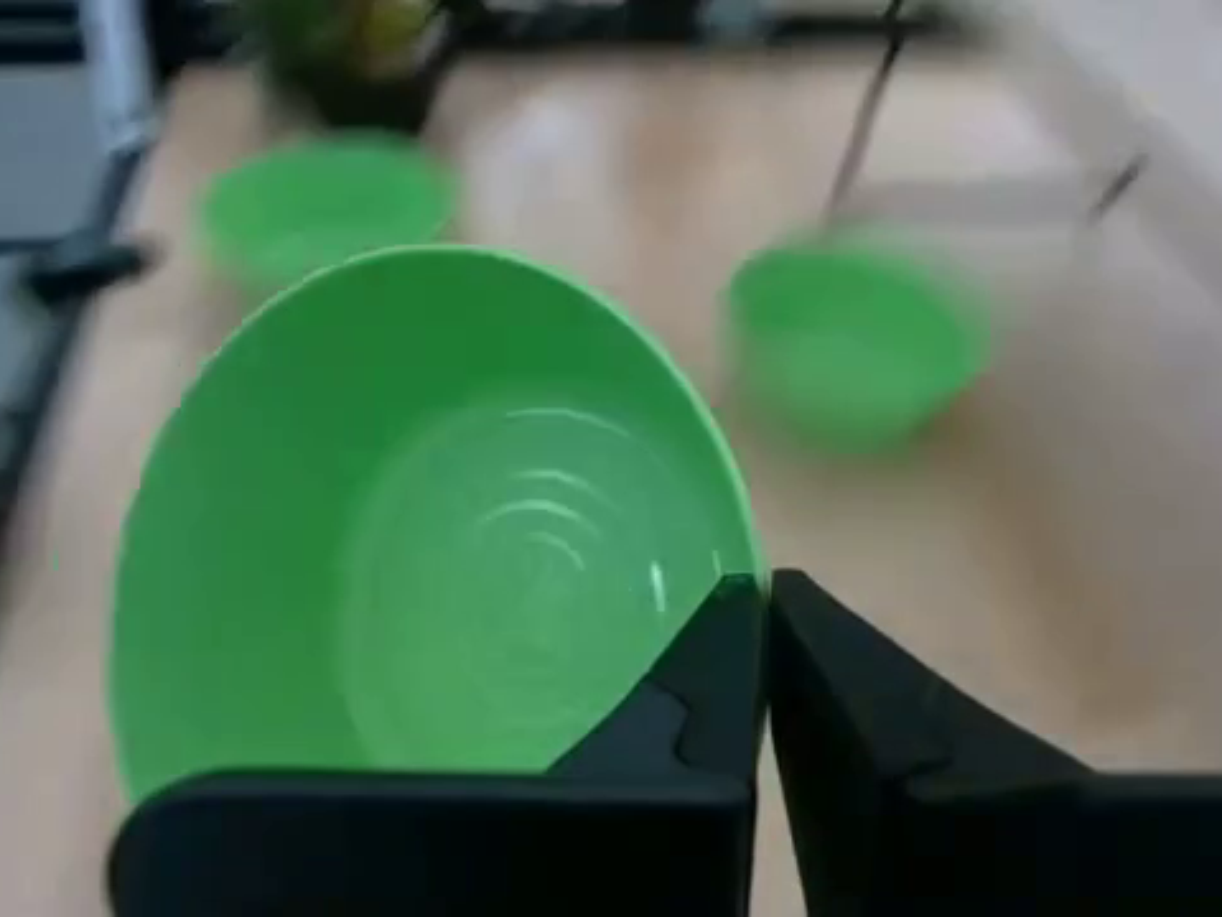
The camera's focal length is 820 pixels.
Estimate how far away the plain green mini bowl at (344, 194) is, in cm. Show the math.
True span ≈ 12.6 cm
Edge pixels: (208, 243), (440, 167)
Span in the image = √((440 − 208)² + (243 − 167)²) = 244 px
Distance from the camera = focal length × true span ÷ span in the image = 820 × 12.6 ÷ 244 = 42.3 cm
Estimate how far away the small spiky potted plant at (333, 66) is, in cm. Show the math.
True span ≈ 10.3 cm
Edge pixels: (266, 66), (444, 66)
Span in the image = 444 − 266 = 178 px
Distance from the camera = focal length × true span ÷ span in the image = 820 × 10.3 ÷ 178 = 47.4 cm
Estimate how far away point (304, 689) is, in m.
0.15
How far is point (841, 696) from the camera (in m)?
0.07
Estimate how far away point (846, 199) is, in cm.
49.4
